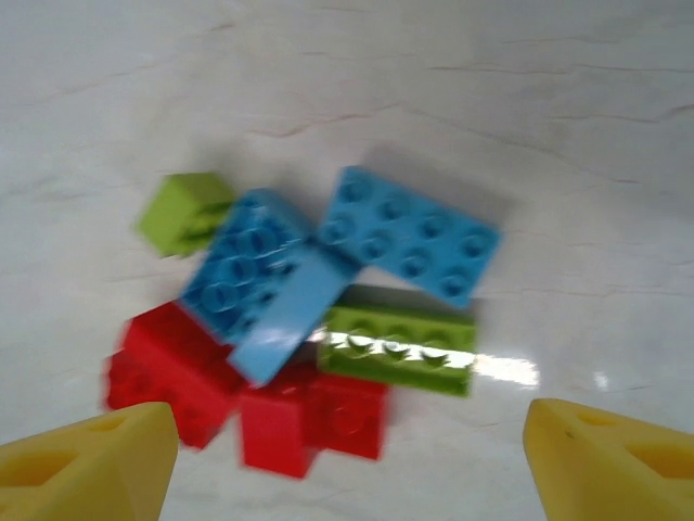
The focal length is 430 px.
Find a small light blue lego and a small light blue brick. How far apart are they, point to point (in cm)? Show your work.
Small light blue lego: pixel (386, 227), depth ≈ 16.1 cm
Small light blue brick: pixel (323, 276), depth ≈ 16.0 cm
Difference across the image ≈ 3.0 cm
Depth difference = 16.1 − 16.0 = 0.1 cm
Distance = √(difference across the image² + depth difference²) = √(3.0² + 0.1²) = 3.0 cm
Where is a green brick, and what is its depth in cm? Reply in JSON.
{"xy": [179, 223], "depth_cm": 17.6}
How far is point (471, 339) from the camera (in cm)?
16.7
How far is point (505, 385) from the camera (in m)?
0.180
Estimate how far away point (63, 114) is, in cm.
22.1
